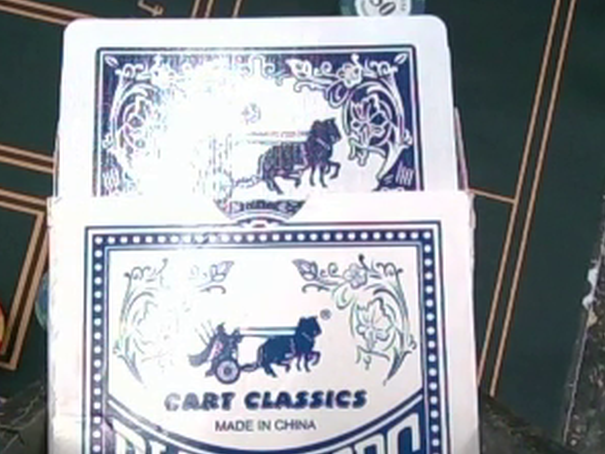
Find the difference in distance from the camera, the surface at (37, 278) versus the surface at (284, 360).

245 mm

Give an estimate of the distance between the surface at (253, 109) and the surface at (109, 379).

48 mm

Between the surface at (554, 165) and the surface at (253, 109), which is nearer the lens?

the surface at (253, 109)

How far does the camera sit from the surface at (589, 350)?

379 mm

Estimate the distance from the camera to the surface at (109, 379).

117 mm

